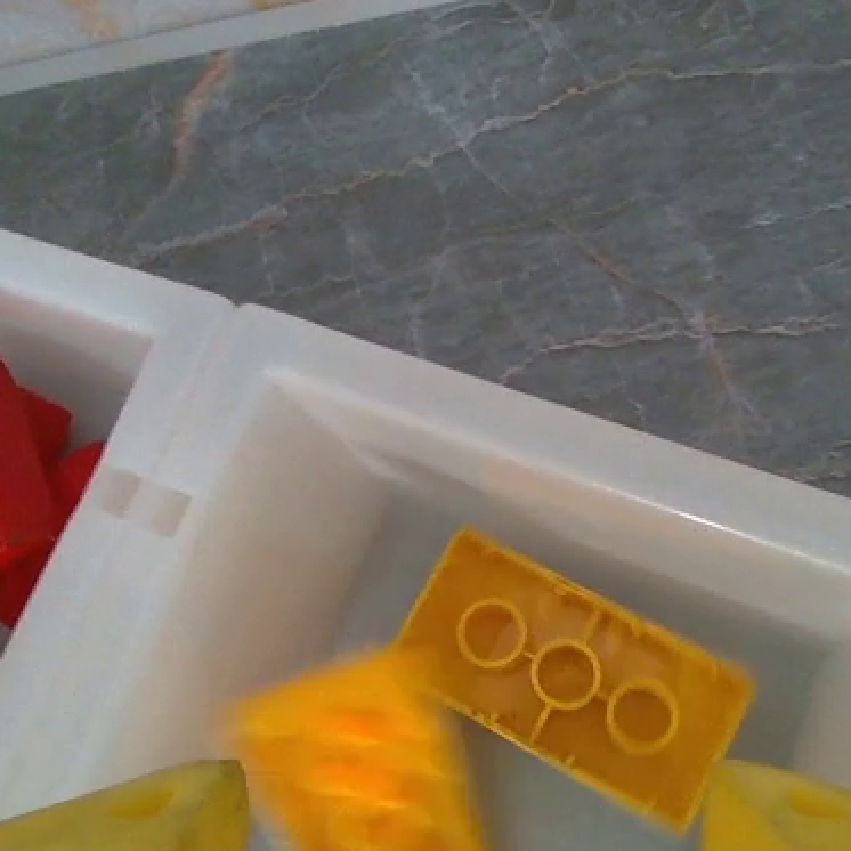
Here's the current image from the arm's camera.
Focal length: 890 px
Figure out whether the blurred yellow brick lies left or right of the hand. Return JSON. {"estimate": "left"}
Looking through the gripper camera, what's the vertical distance between the gripper's aim line and the blurred yellow brick in metres? Return JSON. Positive means down. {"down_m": 0.050}
